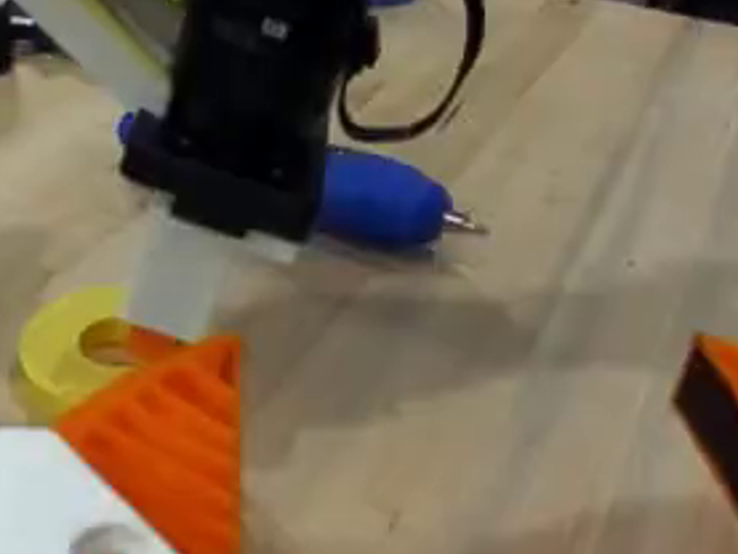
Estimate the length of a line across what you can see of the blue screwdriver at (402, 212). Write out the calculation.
Real size ~ 4.5 cm
Opposite edges: (395, 248), (412, 165)
Size in the image = sqrt((412 - 395)**2 + (248 - 165)**2) = 85 px
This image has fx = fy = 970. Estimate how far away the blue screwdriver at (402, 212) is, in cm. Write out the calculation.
Distance = focal length * real size / size in the image = 970 * 4.5 / 85 = 51.4 cm
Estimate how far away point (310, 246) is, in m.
0.534
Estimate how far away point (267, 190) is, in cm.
30.4
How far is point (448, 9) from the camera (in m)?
0.867
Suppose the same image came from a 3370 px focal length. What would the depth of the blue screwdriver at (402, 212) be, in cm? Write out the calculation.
Distance = focal length * real size / size in the image = 3370 * 4.5 / 85 = 178.4 cm
